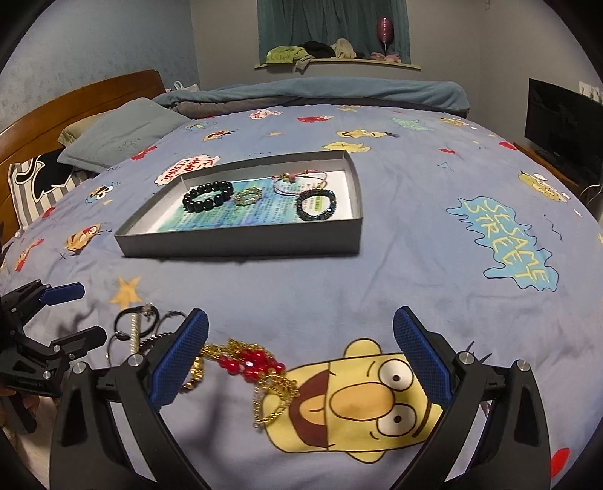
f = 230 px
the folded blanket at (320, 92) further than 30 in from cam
Yes.

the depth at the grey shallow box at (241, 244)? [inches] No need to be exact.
8 in.

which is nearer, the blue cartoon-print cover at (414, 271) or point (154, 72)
The blue cartoon-print cover at (414, 271).

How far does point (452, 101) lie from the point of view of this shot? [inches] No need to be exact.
31 in.

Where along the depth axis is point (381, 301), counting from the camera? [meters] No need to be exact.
0.16 m.

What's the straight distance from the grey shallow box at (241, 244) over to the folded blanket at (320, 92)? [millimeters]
1120 mm.

